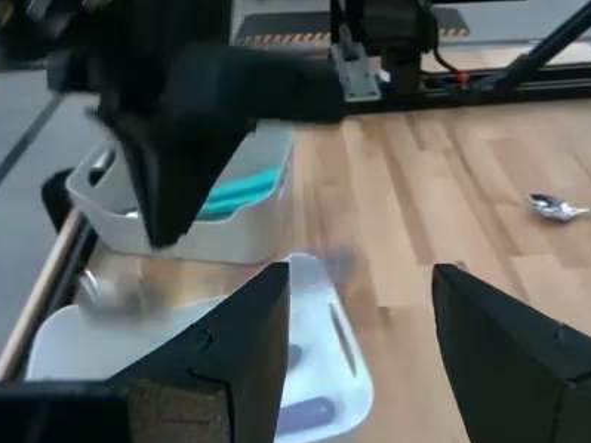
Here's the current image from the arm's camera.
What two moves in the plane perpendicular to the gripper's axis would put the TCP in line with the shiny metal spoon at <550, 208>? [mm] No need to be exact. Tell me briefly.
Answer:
The gripper should go 221mm right and 118mm down.
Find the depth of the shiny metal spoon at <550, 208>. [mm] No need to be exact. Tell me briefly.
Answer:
Roughly 483mm from the viewpoint.
